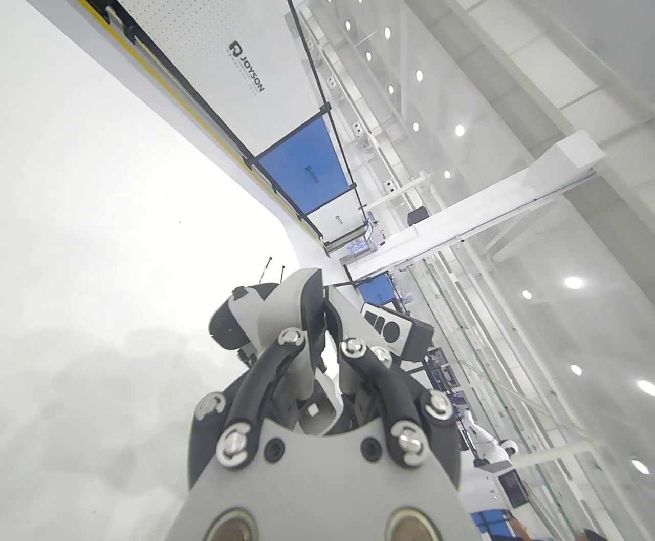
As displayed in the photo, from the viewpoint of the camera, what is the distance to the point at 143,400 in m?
0.190

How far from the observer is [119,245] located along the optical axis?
0.228 meters

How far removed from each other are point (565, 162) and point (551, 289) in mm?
2106

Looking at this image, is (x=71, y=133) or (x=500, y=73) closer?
(x=71, y=133)

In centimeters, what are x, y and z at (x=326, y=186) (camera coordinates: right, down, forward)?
(6.1, -116.0, 276.5)

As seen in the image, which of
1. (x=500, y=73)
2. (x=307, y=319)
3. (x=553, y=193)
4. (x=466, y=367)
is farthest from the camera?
(x=466, y=367)

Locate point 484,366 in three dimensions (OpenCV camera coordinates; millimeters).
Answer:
(3302, 1629, 4710)

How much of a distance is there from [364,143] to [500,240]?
10.494 feet

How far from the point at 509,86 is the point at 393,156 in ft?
8.246

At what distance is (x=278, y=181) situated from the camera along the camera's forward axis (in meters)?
2.528

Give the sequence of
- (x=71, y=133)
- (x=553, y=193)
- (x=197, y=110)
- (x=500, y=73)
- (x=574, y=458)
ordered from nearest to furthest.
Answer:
(x=71, y=133) < (x=197, y=110) < (x=553, y=193) < (x=500, y=73) < (x=574, y=458)

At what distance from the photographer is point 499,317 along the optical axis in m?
4.421

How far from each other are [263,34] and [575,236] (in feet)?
12.434

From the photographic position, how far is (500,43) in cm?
243.7

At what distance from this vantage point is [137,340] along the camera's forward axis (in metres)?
0.207

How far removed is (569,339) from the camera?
332.4 centimetres

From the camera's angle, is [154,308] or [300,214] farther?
[300,214]

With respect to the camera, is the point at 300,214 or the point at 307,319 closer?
the point at 307,319

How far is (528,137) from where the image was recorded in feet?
8.967

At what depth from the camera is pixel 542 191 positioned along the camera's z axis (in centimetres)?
235.1

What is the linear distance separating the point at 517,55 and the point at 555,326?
362.5 centimetres

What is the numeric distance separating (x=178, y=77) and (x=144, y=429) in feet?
7.086

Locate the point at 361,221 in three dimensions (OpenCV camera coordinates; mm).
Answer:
(622, -975, 3625)
